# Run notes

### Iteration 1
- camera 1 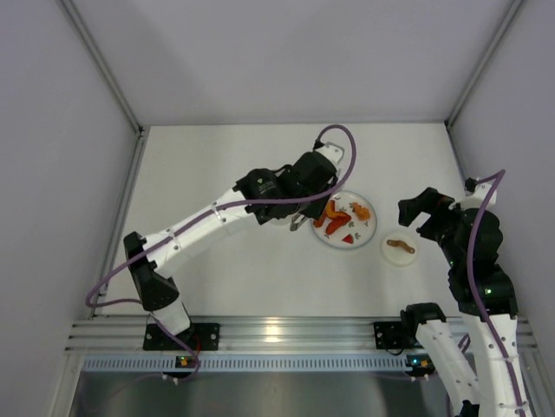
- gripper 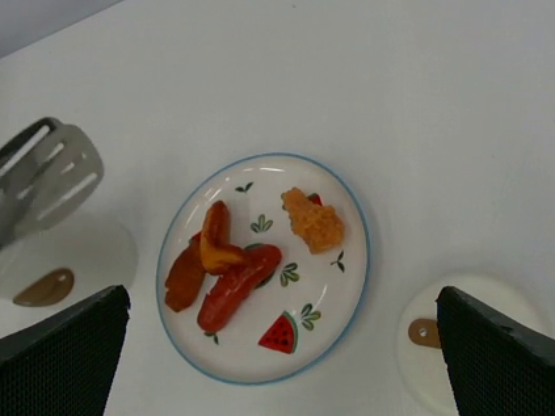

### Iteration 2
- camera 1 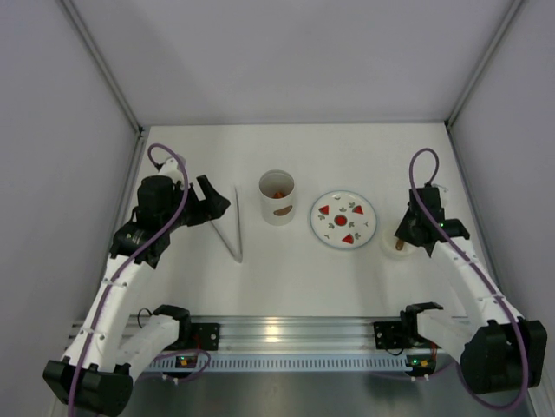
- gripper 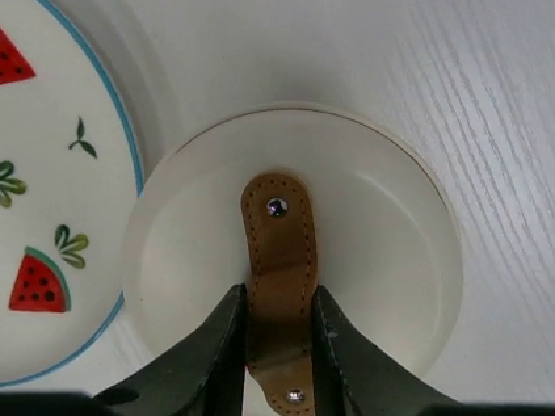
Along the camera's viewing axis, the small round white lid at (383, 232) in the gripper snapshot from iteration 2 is 14.2 centimetres out.
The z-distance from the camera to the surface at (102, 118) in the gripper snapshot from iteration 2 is 22.6 centimetres.
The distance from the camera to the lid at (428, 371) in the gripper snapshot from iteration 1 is 35.1 centimetres.
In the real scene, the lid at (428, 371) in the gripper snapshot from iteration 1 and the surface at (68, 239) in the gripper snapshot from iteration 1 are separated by 31.6 centimetres, point to point.
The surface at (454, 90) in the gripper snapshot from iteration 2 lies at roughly 21.0 centimetres from the camera.
